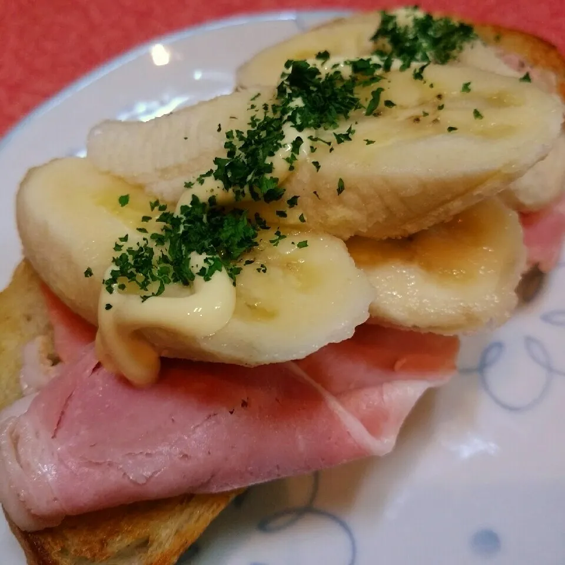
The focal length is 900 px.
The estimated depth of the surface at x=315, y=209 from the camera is one hundred seventy-five millimetres.
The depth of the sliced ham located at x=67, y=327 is two hundred millimetres.
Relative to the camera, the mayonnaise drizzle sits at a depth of one hundred sixty-three millimetres.
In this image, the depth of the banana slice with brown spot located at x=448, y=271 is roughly one hundred eighty-four millimetres.
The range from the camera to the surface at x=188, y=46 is two hundred sixty-four millimetres.
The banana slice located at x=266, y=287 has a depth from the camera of one hundred seventy millimetres.
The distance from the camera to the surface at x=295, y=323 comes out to one hundred sixty-five millimetres.
